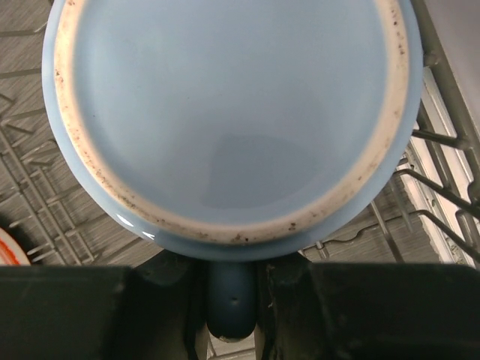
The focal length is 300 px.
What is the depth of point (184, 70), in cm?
7.6
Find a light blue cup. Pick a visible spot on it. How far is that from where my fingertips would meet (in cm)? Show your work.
Where the fingertips would meet: at (231, 218), depth ≈ 14.9 cm
Light blue cup: at (232, 129), depth ≈ 7.6 cm
Ahead = object depth - fingertip depth = 7.6 - 14.9 = -7.3 cm
Right of the fingertips ≈ 0.1 cm
Down from the fingertips ≈ -3.2 cm
Distance = √(ahead² + right² + down²) = √((-7.3)² + 0.1² + (-3.2)²) = 8.0 cm
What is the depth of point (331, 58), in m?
0.07
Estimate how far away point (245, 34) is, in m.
0.07
